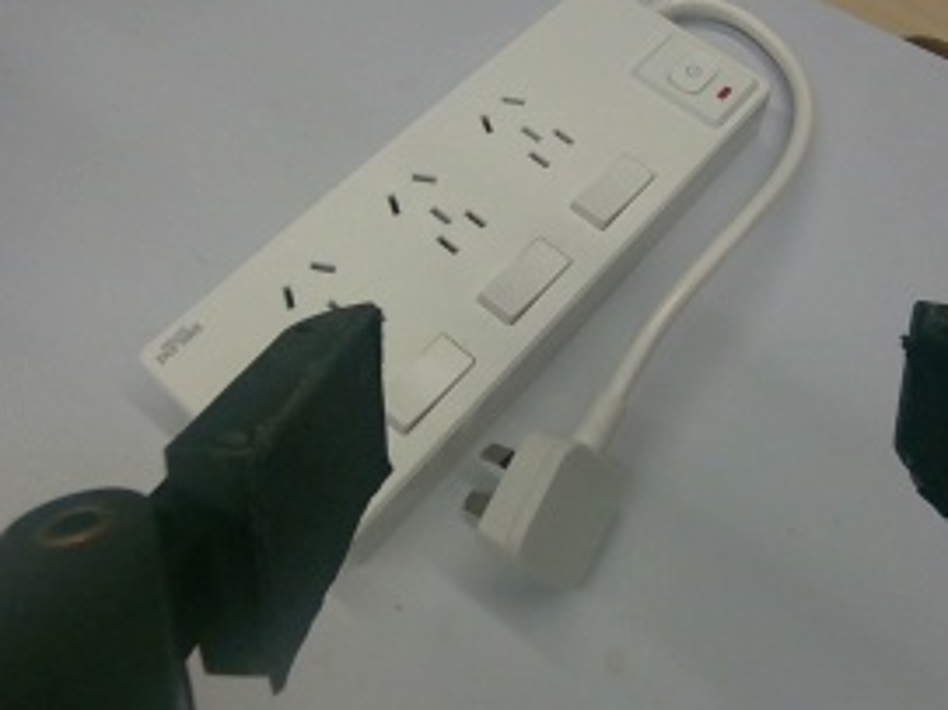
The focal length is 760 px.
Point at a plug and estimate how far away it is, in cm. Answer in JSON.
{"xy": [543, 515], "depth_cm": 19.2}
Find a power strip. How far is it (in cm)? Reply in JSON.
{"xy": [494, 222], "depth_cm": 24.2}
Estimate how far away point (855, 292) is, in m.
0.26
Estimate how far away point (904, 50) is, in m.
0.32
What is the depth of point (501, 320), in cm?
22.6
